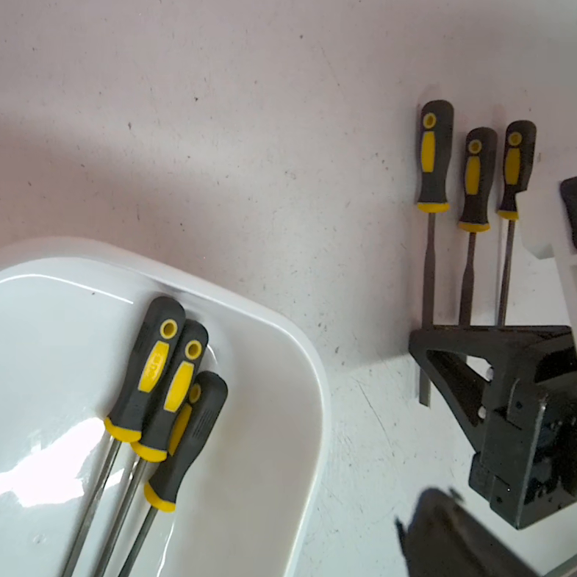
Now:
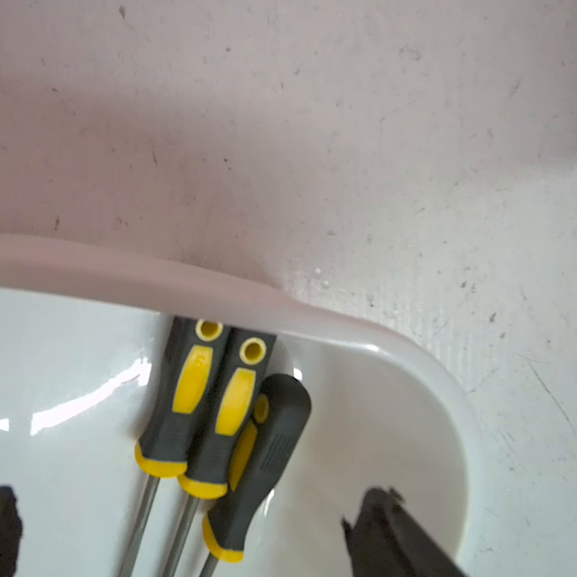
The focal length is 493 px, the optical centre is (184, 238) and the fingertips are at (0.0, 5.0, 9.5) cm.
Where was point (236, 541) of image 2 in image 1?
[171, 494]
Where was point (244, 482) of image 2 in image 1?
[179, 448]
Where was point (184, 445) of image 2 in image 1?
[141, 417]
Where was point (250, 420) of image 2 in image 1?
[186, 401]
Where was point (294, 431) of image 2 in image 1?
[216, 408]
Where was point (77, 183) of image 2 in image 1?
[88, 226]
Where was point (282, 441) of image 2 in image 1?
[209, 414]
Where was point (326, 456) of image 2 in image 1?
[233, 437]
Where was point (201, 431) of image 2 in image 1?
[154, 407]
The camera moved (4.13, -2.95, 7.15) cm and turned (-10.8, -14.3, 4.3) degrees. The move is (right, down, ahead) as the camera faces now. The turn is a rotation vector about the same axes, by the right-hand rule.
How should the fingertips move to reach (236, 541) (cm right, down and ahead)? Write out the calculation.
Match in image 1: (171, 494)
Lens distortion: small
With the camera's turn undone = (171, 494) rotated by (10.8, 14.3, -4.3) degrees = (308, 386)
Disparity in y = 386 − 541 = -155 px
Pixels from centre = 386 − 238 = 148 px
Depth = (focal length × move down − pixels from centre × move ahead) ÷ disparity = (493 × (-2.95) − 148 × 7.15) ÷ (-155) = (-1454.35 − 1058.2) ÷ (-155) = -2512.55 ÷ (-155) = 16.2 cm
Right of the camera ≈ 1.7 cm
Down from the camera ≈ 9.3 cm
Offset = (right, down, depth) − fingertips = (1.7, 9.3, 16.2) − (0.0, 5.0, 9.5) = (1.7, 4.3, 6.7) cm
If I closed now, would that point be between the fingertips? no
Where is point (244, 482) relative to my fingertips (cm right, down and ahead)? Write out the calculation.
Match in image 1: (179, 448)
Lens distortion: small
With the camera's turn undone = (179, 448) rotated by (10.8, 14.3, -4.3) degrees = (313, 345)
Disparity in y = 345 − 482 = -137 px
Pixels from centre = 345 − 238 = 107 px
Depth = (focal length × move down − pixels from centre × move ahead) ÷ disparity = (493 × (-2.95) − 107 × 7.15) ÷ (-137) = (-1454.35 − 765.05) ÷ (-137) = -2219.4 ÷ (-137) = 16.2 cm
Right of the camera ≈ 2.0 cm
Down from the camera ≈ 7.5 cm
Offset = (right, down, depth) − fingertips = (2.0, 7.5, 16.2) − (0.0, 5.0, 9.5) = (2.0, 2.5, 6.7) cm
If I closed now, would that point be between the fingertips? no
